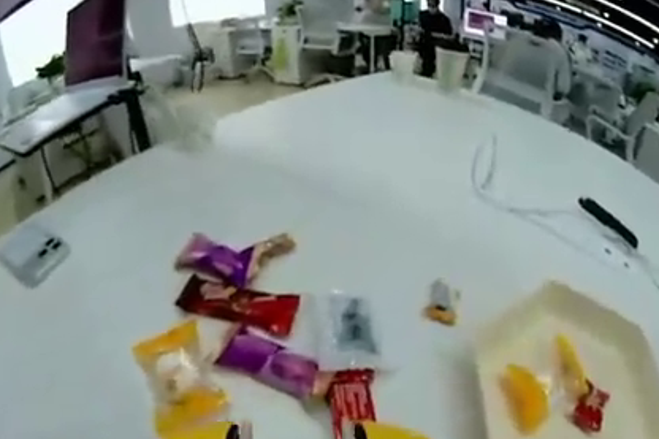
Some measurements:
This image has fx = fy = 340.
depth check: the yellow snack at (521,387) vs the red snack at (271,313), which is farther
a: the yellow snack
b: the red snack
b: the red snack
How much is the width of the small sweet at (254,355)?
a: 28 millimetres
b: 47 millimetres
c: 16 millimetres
a: 28 millimetres
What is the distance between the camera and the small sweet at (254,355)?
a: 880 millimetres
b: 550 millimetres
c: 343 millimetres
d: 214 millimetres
d: 214 millimetres
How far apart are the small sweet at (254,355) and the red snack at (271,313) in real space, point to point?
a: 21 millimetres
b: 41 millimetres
b: 41 millimetres
